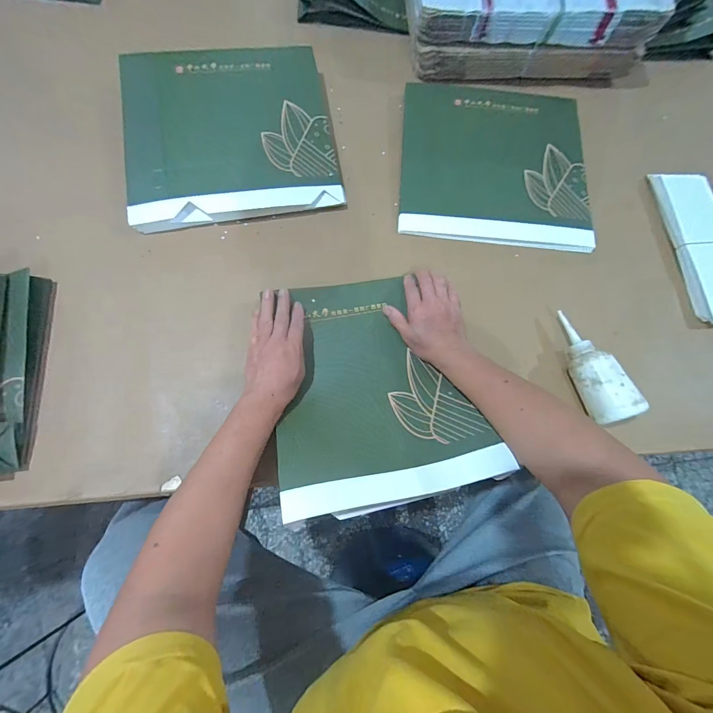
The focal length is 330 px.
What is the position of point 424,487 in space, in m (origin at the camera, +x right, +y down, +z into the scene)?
(0.077, 0.148, 0.376)

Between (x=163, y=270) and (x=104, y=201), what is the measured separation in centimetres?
15.7

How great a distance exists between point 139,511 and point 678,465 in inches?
59.69

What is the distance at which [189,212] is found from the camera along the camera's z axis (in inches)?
20.00

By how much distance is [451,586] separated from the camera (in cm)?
43.7

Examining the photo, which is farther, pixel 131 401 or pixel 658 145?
pixel 658 145

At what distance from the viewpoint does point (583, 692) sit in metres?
0.176

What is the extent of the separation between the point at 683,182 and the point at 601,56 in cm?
27.1

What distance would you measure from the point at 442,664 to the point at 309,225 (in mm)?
546

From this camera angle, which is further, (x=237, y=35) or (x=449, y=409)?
(x=237, y=35)

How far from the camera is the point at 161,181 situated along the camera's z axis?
1.648 ft

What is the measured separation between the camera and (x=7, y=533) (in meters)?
0.907

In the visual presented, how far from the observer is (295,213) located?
547 millimetres

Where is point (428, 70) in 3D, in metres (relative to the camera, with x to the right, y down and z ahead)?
(0.134, -0.533, 0.619)

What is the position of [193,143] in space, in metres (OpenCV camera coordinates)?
(-0.258, -0.339, 0.528)

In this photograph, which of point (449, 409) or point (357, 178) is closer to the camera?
point (449, 409)

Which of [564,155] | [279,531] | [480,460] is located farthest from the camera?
[279,531]

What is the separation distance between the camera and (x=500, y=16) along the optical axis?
21.29 inches

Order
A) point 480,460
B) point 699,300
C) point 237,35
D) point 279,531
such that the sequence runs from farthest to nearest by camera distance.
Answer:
1. point 279,531
2. point 237,35
3. point 699,300
4. point 480,460

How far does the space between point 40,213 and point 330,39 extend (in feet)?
1.996

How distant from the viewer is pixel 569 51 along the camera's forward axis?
58.6cm

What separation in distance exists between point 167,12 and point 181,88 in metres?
0.266

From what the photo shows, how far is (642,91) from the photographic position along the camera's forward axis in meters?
0.652
